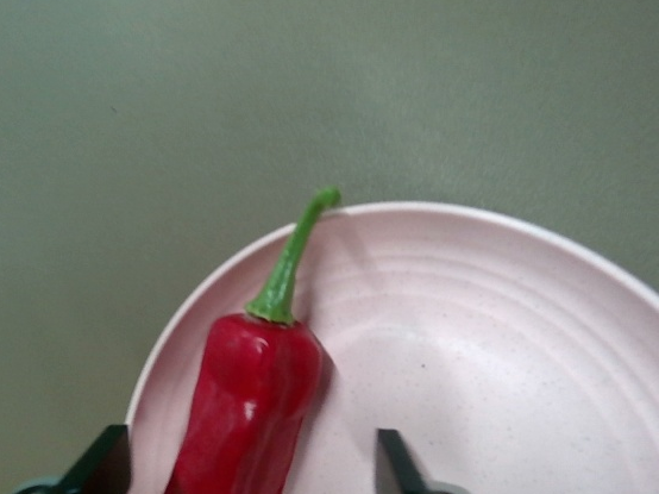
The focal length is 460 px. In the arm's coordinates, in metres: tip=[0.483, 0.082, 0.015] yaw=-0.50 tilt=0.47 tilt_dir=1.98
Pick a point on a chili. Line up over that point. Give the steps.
Chili: at (250, 411)
Going straight down, the gripper lands at: (253, 459)
Error right in the image ~ 0.009 m
Error up in the image ~ 0.019 m
Image right, in the arm's axes = (cos(yaw), sin(yaw)) = (cos(-0.50), sin(-0.50)) = (0.878, -0.479)
Image up, in the arm's axes = (-sin(yaw), cos(yaw)) = (0.479, 0.878)
Move = error right * image right + error up * image up = 0.009 * (0.878, -0.479) + 0.019 * (0.479, 0.878) = (0.017, 0.012) m
Goal = tip + move = (0.483, 0.082) + (0.017, 0.012) = (0.500, 0.094) m
Distance to move = sqrt(0.017**2 + 0.012**2) = 0.021 m
Lined up already (within 0.02 m)? 0.021 >= 0.02, so no
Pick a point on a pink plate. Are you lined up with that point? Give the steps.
Pink plate: at (491, 351)
Going straight down, the gripper lands at: (253, 459)
Error right in the image ~ 0.081 m
Error up in the image ~ 0.035 m
Image right, in the arm's axes = (cos(yaw), sin(yaw)) = (cos(-0.50), sin(-0.50)) = (0.878, -0.479)
Image up, in the arm's axes = (-sin(yaw), cos(yaw)) = (0.479, 0.878)
Move = error right * image right + error up * image up = 0.081 * (0.878, -0.479) + 0.035 * (0.479, 0.878) = (0.088, -0.008) m
Goal = tip + move = (0.483, 0.082) + (0.088, -0.008) = (0.571, 0.074) m
Distance to move = sqrt(0.088**2 + (-0.008)**2) = 0.088 m
Lined up (within 0.02 m)? 0.088 >= 0.02, so no
